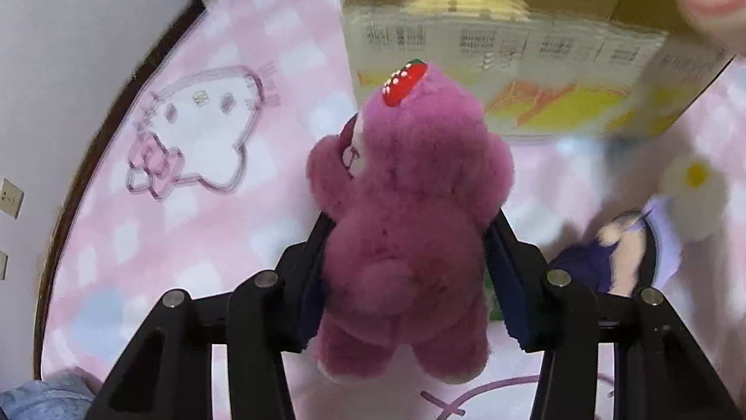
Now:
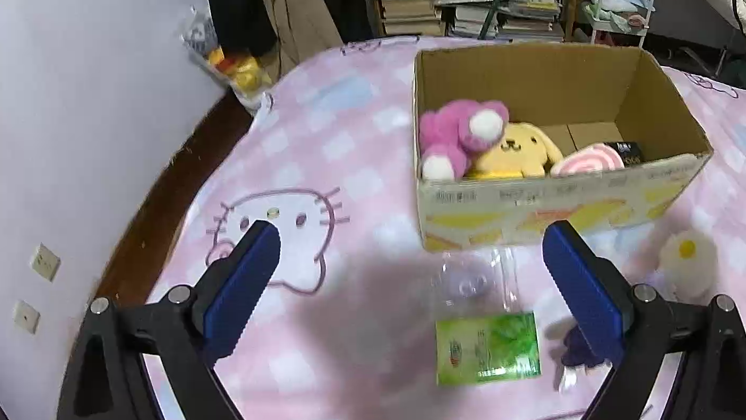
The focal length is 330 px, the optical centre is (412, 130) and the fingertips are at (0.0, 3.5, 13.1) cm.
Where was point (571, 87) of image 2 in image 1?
out of view
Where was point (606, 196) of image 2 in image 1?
[606, 78]
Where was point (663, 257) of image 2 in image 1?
[666, 181]
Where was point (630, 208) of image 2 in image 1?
[631, 108]
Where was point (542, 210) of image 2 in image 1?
[521, 82]
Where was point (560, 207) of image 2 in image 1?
[545, 82]
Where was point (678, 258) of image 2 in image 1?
[684, 185]
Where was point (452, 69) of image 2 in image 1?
out of view
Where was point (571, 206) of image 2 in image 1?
[559, 85]
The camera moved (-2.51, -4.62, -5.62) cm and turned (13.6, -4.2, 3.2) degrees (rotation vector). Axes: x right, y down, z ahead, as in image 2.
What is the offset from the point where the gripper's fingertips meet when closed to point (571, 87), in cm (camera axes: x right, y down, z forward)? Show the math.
Same point in image 1: out of view, so can't triangulate
Depth: about 31.7 cm
Right of the camera: about 16.8 cm
Down from the camera: about -4.6 cm
From the fingertips = (right, down, depth) - fingertips = (16.8, -4.6, 31.7) - (0.0, 3.5, 13.1) = (16.8, -8.1, 18.6) cm
Would closing now pinch that exact spot? no
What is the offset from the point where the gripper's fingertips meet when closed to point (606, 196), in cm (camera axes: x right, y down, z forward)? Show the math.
Same point in image 1: (606, 78)
Lens distortion: too large to triangulate
Depth: about 21.1 cm
Right of the camera: about 14.4 cm
Down from the camera: about 4.9 cm
From the fingertips = (right, down, depth) - fingertips = (14.4, 4.9, 21.1) - (0.0, 3.5, 13.1) = (14.4, 1.4, 8.0) cm
Would closing now pinch that exact spot? no
